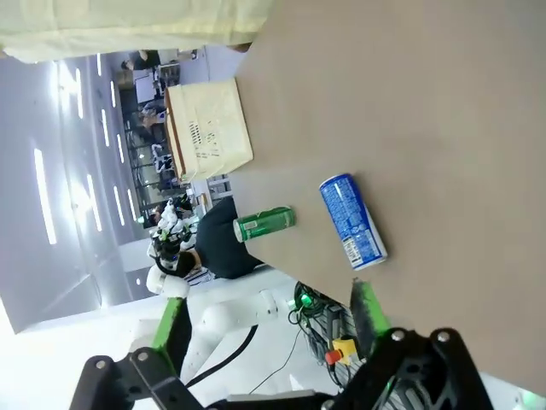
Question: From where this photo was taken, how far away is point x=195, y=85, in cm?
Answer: That's 80.2 cm.

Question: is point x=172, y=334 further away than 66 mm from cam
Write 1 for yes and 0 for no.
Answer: 1

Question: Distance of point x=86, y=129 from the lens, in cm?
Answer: Estimated at 459.4 cm.

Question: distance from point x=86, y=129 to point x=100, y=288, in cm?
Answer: Close to 283.7 cm.

